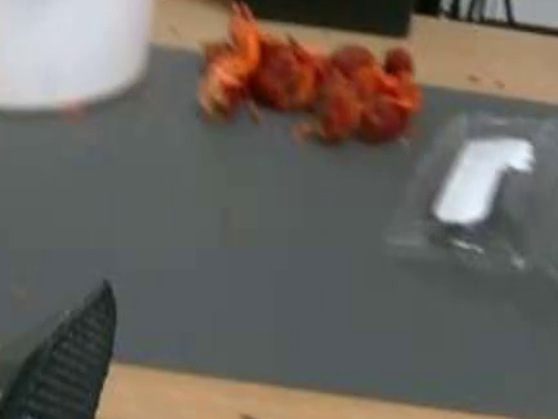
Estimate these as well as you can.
(1) Identify whichever of the spot at (422, 257) and the spot at (56, 40) lies farther from the camera.
Solution: the spot at (56, 40)
(2) Which of the spot at (540, 74) and the spot at (35, 85) is the camera farther from?
Solution: the spot at (540, 74)
(3) How far off is the spot at (117, 63) from whoever took this picture?
Solution: approx. 54.3 centimeters
(4) Quick one: depth of the spot at (5, 221)?
Solution: approx. 40.1 centimeters
(5) So how far away from us is the spot at (375, 384) in this picture?
Solution: approx. 31.5 centimeters
(6) Using depth, how far is the spot at (117, 63) from the spot at (375, 384)?
Solution: approx. 33.4 centimeters
